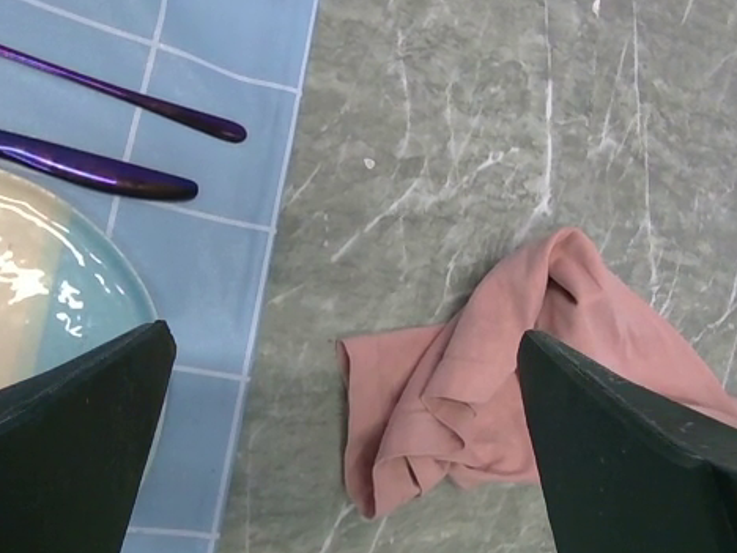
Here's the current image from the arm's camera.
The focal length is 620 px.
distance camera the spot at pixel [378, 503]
0.335 metres
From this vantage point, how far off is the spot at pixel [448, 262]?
0.408 metres
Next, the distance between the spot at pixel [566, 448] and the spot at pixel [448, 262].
0.295 metres
